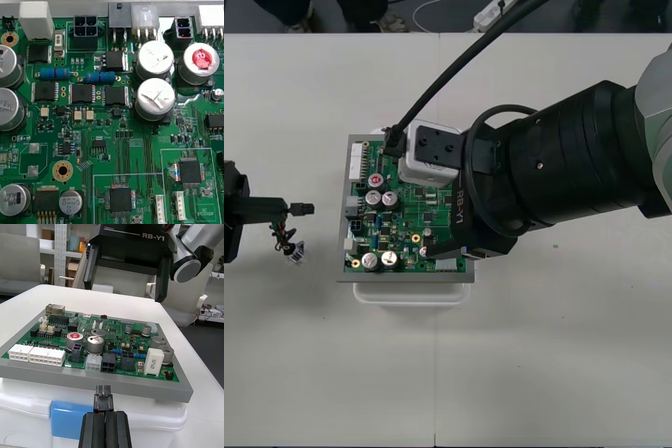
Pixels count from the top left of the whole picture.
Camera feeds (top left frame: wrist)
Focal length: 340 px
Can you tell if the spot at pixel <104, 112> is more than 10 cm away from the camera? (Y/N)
Y

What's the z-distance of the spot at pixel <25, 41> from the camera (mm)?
181 mm

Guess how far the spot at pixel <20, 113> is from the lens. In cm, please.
15.9 cm

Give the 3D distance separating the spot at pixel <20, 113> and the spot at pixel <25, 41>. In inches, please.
1.8 in

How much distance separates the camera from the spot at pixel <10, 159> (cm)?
16.4 cm

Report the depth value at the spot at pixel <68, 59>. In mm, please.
178 mm

